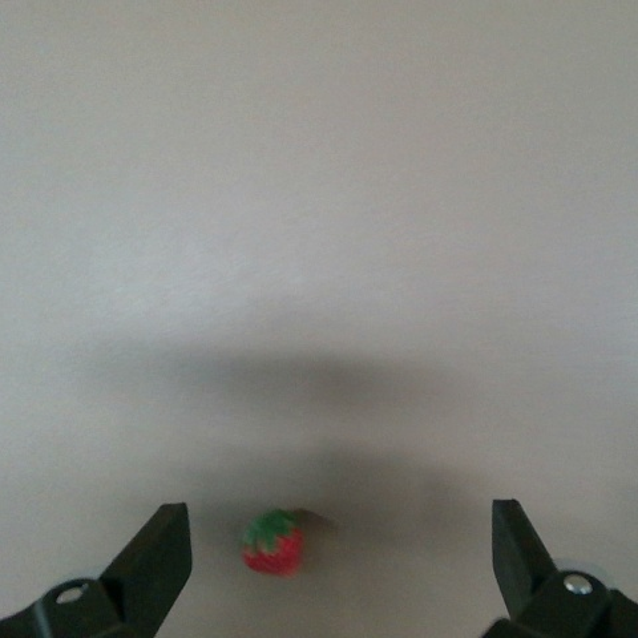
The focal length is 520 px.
Q: Determine whether the strawberry at (273, 542) is positioned to the right of the gripper in the frame. True or false?
A: false
Q: Gripper-frame vertical error to the strawberry at (273, 542)? (in inches)
A: down by 2.4
Q: What's the approach-axis offset to the strawberry at (273, 542) from the fingertips? (in inches)
A: 3.3
